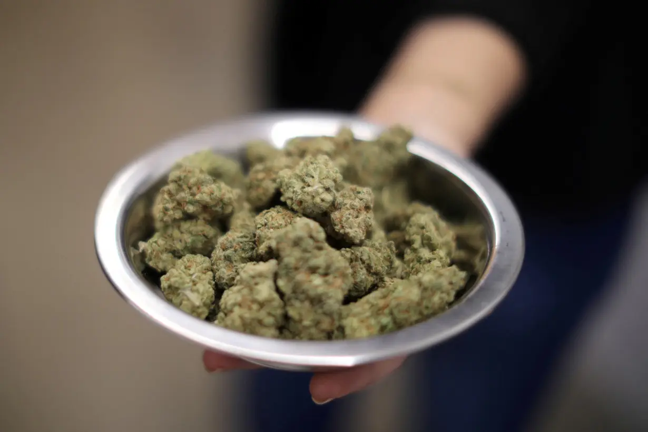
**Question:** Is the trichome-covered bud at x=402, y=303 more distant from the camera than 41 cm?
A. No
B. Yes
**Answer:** A

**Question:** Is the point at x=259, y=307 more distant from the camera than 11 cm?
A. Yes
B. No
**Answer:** A

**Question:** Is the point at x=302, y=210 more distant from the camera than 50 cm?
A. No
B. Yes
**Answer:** A

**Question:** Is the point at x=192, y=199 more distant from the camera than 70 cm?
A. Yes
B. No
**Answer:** B

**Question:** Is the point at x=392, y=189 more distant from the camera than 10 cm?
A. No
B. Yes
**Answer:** B

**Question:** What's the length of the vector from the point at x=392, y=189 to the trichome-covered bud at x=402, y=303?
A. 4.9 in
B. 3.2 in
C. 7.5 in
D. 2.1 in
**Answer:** B

